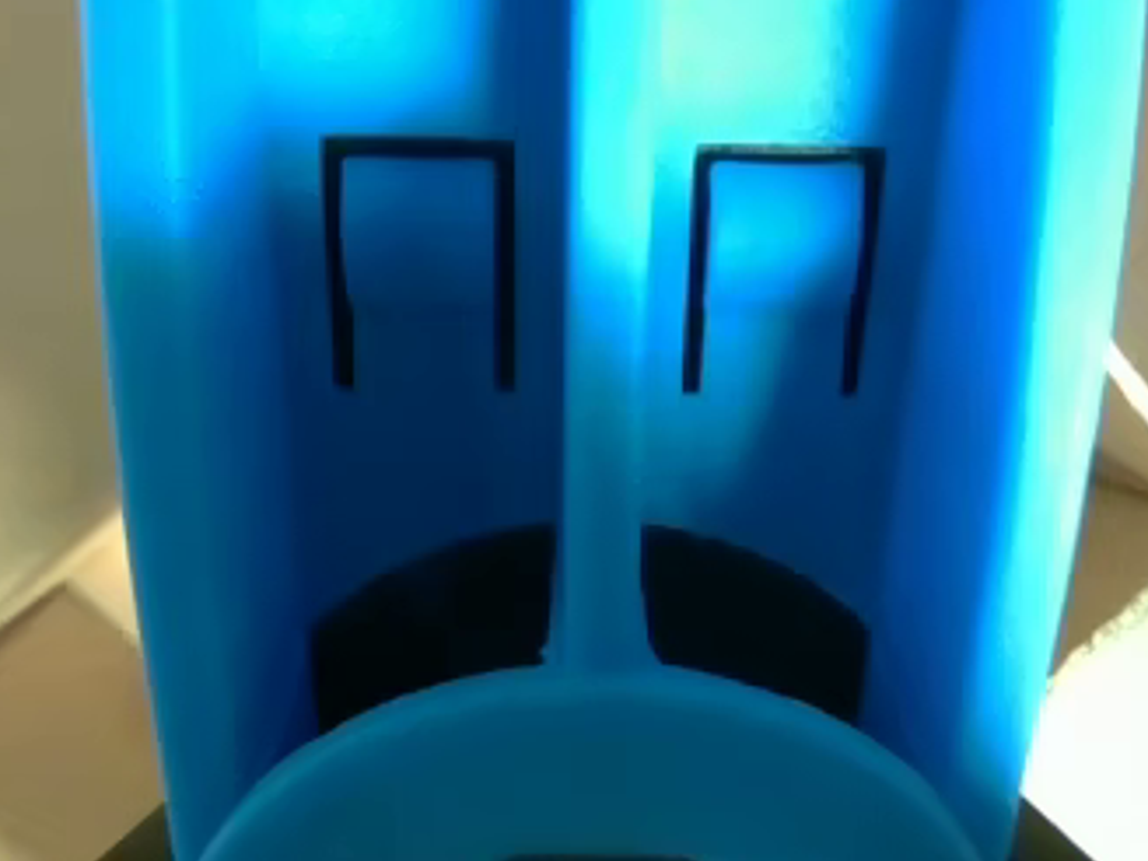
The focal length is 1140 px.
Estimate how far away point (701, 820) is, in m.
0.065
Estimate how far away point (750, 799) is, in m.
0.065
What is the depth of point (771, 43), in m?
0.063
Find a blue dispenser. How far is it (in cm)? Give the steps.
Pixel: (614, 85)
Opposite edges: (117, 420), (1093, 420)
Size in pixels = 1093 − 117 = 976 px
Physical size ≈ 5.3 cm
Depth = focal length × physical size / size in pixels = 1140 × 5.3 / 976 = 6.2 cm
